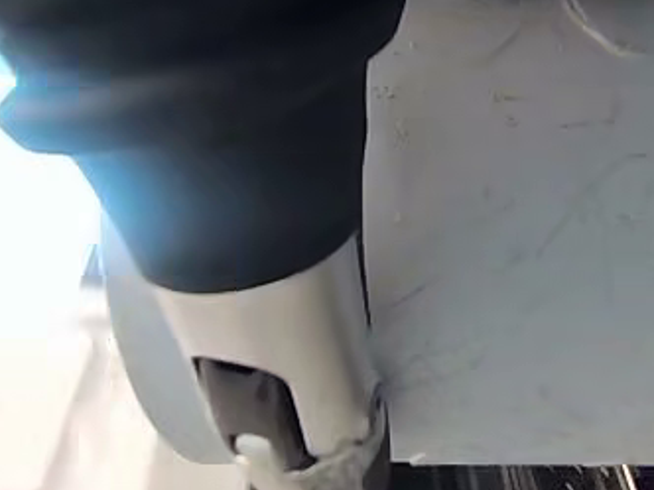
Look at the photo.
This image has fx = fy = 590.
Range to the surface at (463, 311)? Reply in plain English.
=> The image puts the surface at (463, 311) at a depth of 8.6 cm.
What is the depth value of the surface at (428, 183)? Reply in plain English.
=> Seen from the camera, the surface at (428, 183) lies at a depth of 8.3 cm.
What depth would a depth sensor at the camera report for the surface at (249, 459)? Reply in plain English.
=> The distance between the lens and the surface at (249, 459) is 9.0 cm.
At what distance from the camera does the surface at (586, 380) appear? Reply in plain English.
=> The surface at (586, 380) has a depth from the camera of 8.6 cm.
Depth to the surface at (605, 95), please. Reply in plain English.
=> Along the camera's viewing axis, the surface at (605, 95) is 7.9 cm out.
